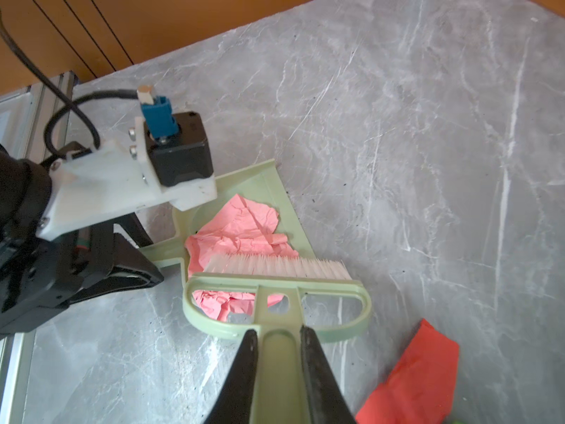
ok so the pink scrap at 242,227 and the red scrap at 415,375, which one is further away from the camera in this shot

the pink scrap

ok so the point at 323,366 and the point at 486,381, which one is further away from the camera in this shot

the point at 486,381

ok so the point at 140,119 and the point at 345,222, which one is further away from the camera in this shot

the point at 345,222

